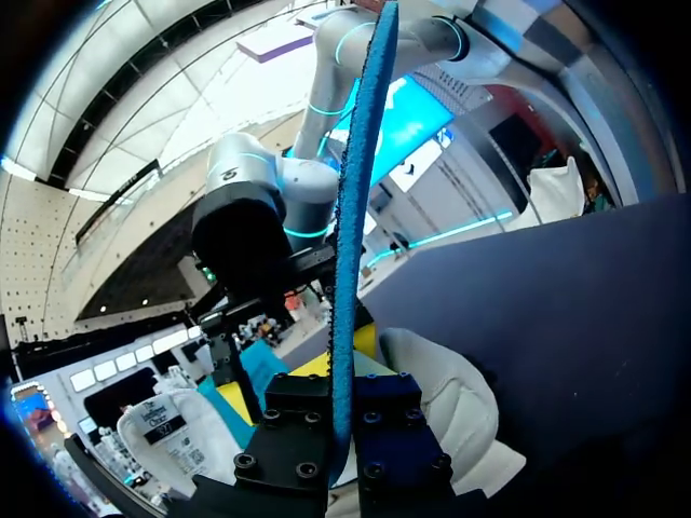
how far the point at column 245, row 153 from the point at column 425, row 154
Answer in metres. Answer in JSON.
Answer:
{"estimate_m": 3.88}
Which has the lower depth value, the point at column 499, row 169 or the point at column 245, row 153? Answer in JSON.
Answer:
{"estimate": "point at column 245, row 153"}
I need to know which of the point at column 430, row 325 and the point at column 425, row 154 is farther from the camera. Answer in JSON.
Answer:
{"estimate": "point at column 425, row 154"}
The point at column 525, row 244 and the point at column 190, row 322: how much farther off is the second one? Answer in metres. Answer in JSON.
Answer:
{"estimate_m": 6.00}
What is the depth value of the point at column 398, row 253? Answer in metres. Answer in JSON.
Answer:
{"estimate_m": 5.65}
